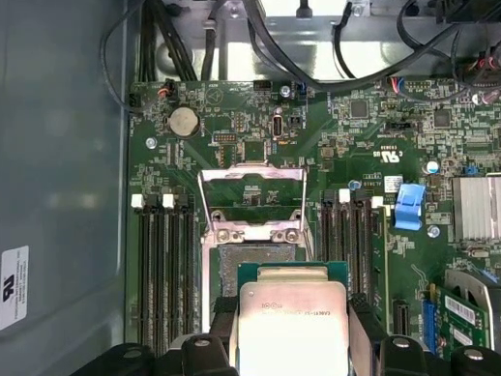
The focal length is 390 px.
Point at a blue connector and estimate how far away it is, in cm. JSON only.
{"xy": [409, 202], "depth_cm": 26.0}
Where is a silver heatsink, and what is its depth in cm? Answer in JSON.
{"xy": [488, 204], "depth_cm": 25.4}
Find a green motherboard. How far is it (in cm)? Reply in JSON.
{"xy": [366, 142], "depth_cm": 26.8}
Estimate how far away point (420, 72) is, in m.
0.282
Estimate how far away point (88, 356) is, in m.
0.217
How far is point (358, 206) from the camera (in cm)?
25.2
